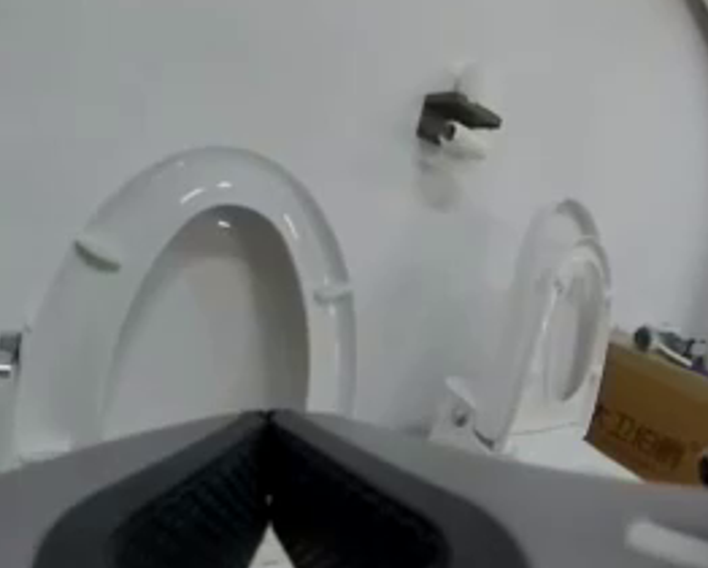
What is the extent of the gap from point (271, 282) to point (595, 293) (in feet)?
2.95

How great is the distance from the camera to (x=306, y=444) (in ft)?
0.30

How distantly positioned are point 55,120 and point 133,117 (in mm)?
131

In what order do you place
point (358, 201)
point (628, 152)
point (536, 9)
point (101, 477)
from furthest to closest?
point (628, 152)
point (536, 9)
point (358, 201)
point (101, 477)

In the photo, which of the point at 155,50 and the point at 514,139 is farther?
the point at 514,139

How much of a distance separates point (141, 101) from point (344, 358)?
51.8 centimetres

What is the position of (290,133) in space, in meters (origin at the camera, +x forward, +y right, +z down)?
(0.734, -0.114, -0.286)

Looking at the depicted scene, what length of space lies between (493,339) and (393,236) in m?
0.55

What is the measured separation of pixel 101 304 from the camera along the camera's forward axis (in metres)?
0.32

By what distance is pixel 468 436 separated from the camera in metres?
0.89

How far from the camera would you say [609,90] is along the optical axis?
1.38 metres

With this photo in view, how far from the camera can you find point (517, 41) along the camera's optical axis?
102.8 centimetres

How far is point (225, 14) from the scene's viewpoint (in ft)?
1.95

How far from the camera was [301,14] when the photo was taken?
674mm

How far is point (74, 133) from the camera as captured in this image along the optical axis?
0.52 m

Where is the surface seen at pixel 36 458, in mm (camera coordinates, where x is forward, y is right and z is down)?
(278, -263, 165)

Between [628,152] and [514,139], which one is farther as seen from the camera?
[628,152]

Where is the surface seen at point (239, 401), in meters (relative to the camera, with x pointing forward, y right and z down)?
(0.462, -0.129, 0.141)

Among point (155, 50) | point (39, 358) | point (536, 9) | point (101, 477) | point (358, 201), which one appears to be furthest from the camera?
point (536, 9)

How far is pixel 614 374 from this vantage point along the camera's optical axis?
1.29 meters

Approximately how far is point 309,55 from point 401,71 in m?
0.23

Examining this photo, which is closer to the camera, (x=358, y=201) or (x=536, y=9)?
(x=358, y=201)

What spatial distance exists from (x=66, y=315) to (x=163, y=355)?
0.12m
